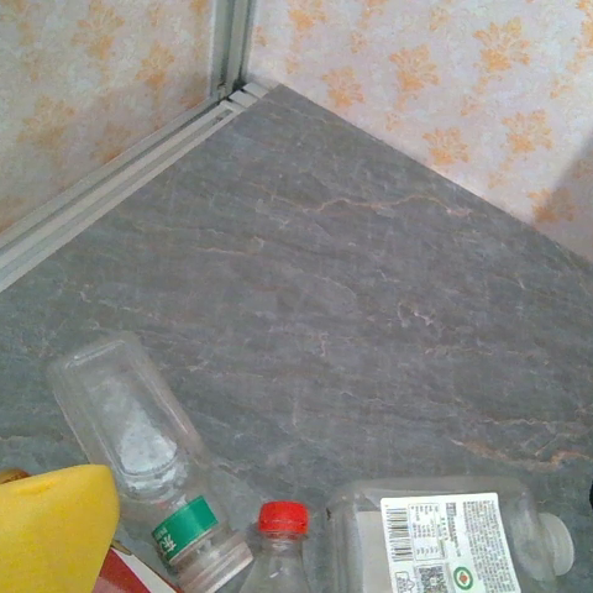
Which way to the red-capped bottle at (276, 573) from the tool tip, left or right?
Left
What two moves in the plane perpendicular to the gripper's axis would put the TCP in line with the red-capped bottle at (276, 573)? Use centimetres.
4.3 cm to the left and 19.3 cm down
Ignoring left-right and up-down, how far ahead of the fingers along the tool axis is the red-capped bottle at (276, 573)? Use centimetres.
~11.2 cm
